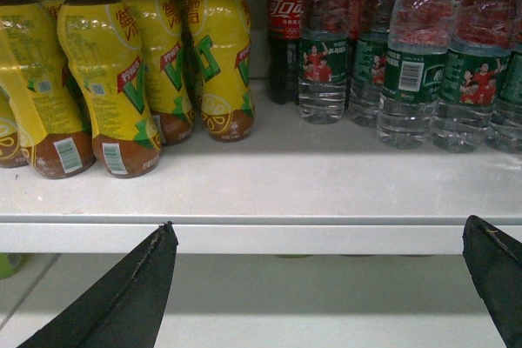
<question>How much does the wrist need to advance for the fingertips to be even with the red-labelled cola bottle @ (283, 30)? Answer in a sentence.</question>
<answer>To be level with the red-labelled cola bottle @ (283, 30), the gripper must still advance 16.7in.</answer>
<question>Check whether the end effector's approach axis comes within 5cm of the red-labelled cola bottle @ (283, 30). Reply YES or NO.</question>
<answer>YES</answer>
